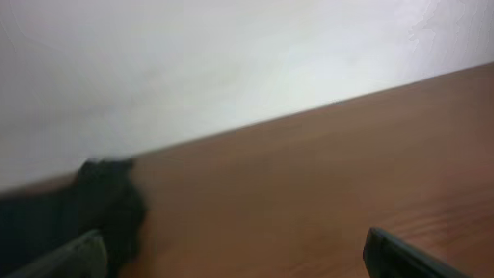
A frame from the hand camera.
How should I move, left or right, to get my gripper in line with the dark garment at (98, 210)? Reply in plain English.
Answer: Looks like left.
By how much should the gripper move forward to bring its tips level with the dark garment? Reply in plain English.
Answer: Still 236 millimetres.
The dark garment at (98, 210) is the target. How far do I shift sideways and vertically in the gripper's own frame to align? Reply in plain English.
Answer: Move 201 millimetres to the left and 178 millimetres down.
